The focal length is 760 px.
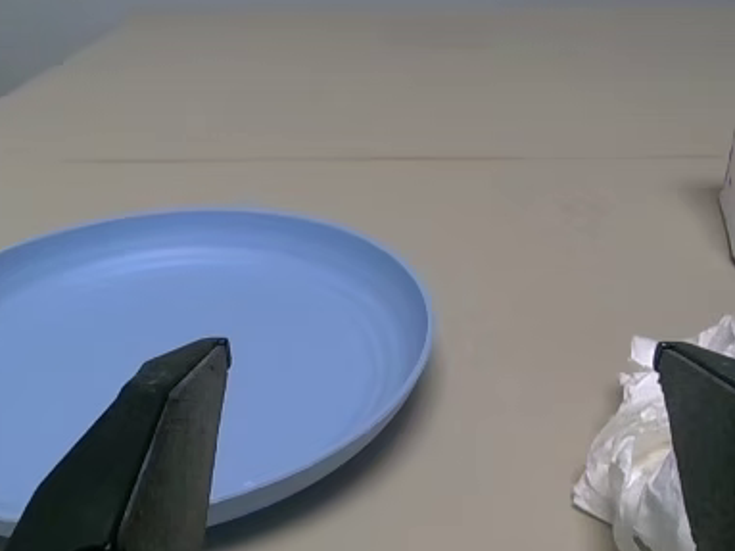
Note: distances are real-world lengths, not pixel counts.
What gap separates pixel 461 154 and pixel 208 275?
0.21 m

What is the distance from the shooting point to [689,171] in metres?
0.44

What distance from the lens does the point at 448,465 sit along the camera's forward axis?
227 mm

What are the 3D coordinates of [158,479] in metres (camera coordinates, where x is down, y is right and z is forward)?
(0.024, -0.024, 0.087)

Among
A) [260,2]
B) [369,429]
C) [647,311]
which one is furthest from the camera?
[260,2]

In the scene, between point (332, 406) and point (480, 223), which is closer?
point (332, 406)

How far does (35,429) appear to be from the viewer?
23.6 centimetres

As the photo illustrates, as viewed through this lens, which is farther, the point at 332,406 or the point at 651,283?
the point at 651,283

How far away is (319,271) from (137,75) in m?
0.46

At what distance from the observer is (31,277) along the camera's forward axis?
0.31m

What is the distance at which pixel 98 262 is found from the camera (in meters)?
0.33

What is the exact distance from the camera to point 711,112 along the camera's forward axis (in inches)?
21.68

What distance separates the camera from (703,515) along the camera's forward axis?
0.10 metres

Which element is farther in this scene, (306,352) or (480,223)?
(480,223)

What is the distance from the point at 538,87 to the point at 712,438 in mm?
563

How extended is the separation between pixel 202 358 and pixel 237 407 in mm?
141

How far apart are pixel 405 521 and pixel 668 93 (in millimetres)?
500

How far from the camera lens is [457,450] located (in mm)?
233

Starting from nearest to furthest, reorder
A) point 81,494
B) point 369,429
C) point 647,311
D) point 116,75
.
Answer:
1. point 81,494
2. point 369,429
3. point 647,311
4. point 116,75

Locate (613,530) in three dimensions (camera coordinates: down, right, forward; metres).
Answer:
(0.067, 0.064, 0.194)

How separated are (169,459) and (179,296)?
224 millimetres

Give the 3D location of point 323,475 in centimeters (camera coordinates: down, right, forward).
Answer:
(5.4, -1.2, 20.5)

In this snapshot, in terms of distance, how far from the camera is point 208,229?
0.34 m
